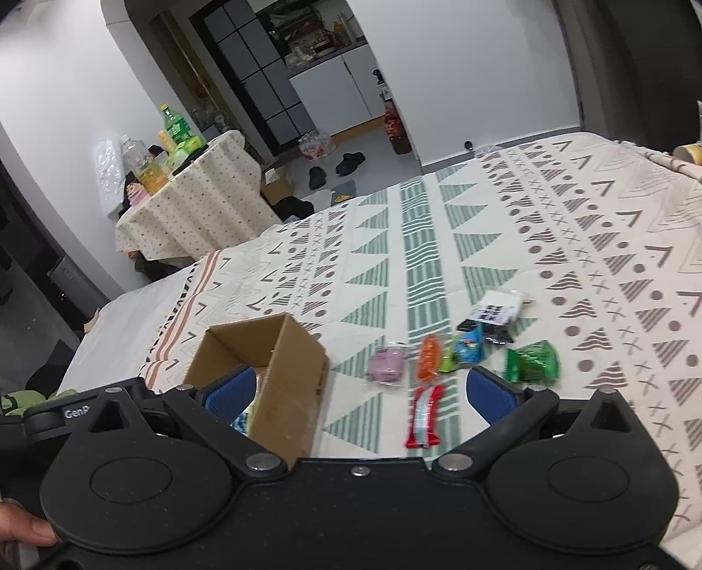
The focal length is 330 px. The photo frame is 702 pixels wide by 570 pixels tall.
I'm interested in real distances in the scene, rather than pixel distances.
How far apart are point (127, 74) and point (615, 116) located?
2136 millimetres

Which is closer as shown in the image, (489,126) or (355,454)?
(355,454)

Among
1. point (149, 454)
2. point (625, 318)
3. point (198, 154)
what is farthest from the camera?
point (198, 154)

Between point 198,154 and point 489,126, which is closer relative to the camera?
point 198,154

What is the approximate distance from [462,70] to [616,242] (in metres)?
1.289

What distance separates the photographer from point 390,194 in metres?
0.685

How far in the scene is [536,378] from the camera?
272mm

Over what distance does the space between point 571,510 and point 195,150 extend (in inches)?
45.60

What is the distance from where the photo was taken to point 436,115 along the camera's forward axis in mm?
1388

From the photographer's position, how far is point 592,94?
3.319 feet

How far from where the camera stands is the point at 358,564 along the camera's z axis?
3.4 cm

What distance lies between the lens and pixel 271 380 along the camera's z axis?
30.4cm

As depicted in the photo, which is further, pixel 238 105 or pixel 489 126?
pixel 238 105

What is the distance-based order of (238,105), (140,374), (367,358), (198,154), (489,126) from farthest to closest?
(238,105)
(489,126)
(198,154)
(140,374)
(367,358)

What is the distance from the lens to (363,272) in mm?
537

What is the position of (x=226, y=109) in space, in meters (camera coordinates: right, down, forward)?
(-1.397, -1.865, 2.839)

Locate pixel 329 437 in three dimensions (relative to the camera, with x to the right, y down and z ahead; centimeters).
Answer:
(-3.5, 16.8, 34.0)

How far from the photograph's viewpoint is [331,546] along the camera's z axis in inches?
1.45

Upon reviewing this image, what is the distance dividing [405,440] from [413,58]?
4.909 ft

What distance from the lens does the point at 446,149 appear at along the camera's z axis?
151.7 cm

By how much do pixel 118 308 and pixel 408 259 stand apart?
116.7cm

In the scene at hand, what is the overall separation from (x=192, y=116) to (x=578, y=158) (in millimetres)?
3196

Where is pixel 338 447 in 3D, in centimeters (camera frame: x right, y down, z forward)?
(-2.3, 17.3, 32.6)
